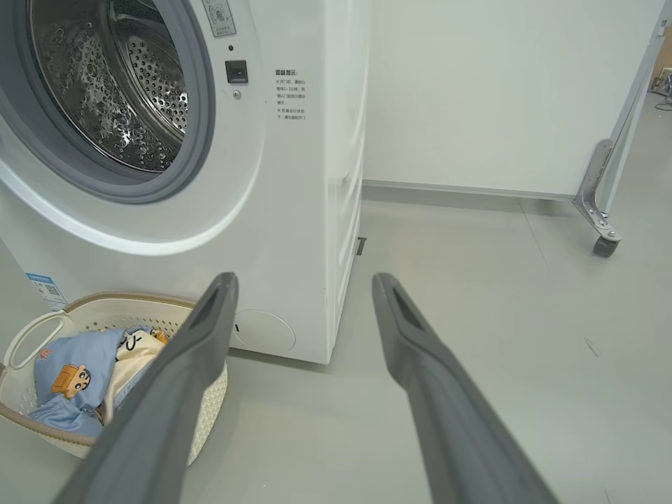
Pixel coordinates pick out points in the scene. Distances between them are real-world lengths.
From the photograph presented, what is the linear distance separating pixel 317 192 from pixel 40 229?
0.453 m

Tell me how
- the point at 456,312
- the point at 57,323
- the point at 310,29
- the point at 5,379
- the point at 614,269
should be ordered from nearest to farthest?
the point at 310,29 < the point at 5,379 < the point at 57,323 < the point at 456,312 < the point at 614,269

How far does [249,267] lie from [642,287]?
2.818 ft

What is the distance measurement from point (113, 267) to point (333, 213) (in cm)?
36.1

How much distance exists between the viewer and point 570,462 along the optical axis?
491mm

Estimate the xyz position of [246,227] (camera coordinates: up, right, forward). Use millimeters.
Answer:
(33, -116, 432)

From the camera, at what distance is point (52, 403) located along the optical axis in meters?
0.392

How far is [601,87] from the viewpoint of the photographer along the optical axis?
2.816ft

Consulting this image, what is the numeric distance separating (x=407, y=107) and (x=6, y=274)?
1.124 metres

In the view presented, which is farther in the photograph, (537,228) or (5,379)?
(537,228)

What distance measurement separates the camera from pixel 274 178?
0.390 metres

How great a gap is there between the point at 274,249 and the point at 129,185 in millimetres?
222

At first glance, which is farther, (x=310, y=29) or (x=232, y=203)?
(x=232, y=203)

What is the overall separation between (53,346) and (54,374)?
0.049 meters

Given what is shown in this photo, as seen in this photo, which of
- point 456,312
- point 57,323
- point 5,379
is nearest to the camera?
point 5,379

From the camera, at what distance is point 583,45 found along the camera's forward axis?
818mm

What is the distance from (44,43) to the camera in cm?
45.6

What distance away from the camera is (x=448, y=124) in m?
0.942

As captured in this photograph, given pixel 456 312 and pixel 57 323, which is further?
pixel 456 312

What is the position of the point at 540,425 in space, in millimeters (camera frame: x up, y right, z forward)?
(-260, 305, 536)

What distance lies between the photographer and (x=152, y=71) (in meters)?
0.669

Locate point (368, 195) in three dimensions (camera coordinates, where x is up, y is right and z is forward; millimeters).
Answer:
(186, 99, 1173)

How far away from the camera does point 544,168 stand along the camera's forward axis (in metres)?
0.974
